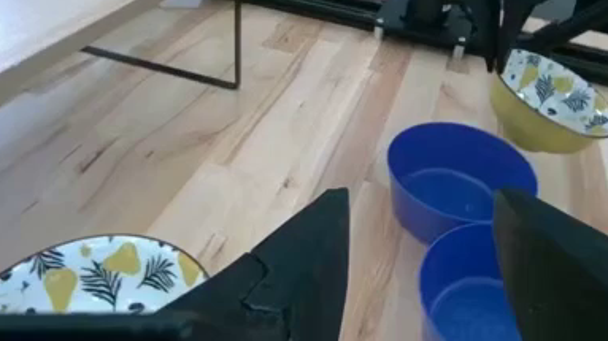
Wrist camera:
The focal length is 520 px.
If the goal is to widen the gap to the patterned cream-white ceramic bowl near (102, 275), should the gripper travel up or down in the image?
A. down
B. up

B. up

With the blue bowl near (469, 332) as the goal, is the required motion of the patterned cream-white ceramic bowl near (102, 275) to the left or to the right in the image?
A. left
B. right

B. right

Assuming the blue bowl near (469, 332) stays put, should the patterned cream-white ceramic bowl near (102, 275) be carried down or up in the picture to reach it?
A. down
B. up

A. down

